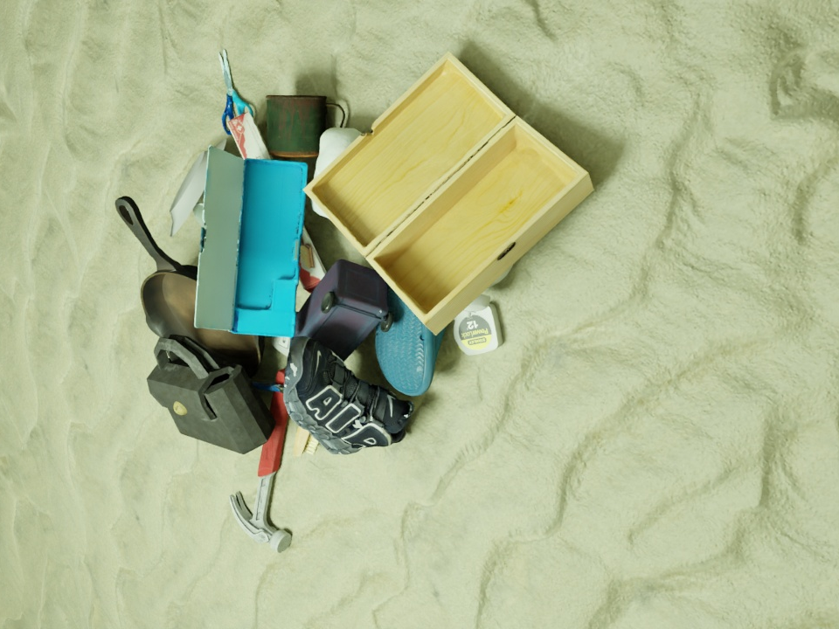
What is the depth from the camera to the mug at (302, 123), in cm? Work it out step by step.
Opposite edges: (265, 124), (346, 124)
True size across the view: about 11.4 cm
Size in pixels = 346 - 265 = 81 px
Focal length: about 800 px
Distance = focal length * true size / size in pixels = 800 * 11.4 / 81 = 112.6 cm
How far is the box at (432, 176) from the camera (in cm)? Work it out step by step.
Opposite edges: (373, 268), (525, 121)
True size across the view: about 25.4 cm
Size in pixels = sqrt((525 - 373)^2 + (268 - 121)^2) = 211 px
Distance = focal length * true size / size in pixels = 800 * 25.4 / 211 = 96.3 cm
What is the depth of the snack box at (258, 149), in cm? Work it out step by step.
Opposite edges: (238, 115), (316, 286)
True size across the view: about 27.7 cm
Size in pixels = sqrt((316 - 238)^2 + (286 - 115)^2) = 188 px
Distance = focal length * true size / size in pixels = 800 * 27.7 / 188 = 117.9 cm
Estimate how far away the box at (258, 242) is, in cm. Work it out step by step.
Opposite edges: (257, 159), (243, 334)
True size across the view: about 24.0 cm
Size in pixels = sqrt((257 - 243)^2 + (334 - 159)^2) = 176 px
Distance = focal length * true size / size in pixels = 800 * 24.0 / 176 = 109.1 cm
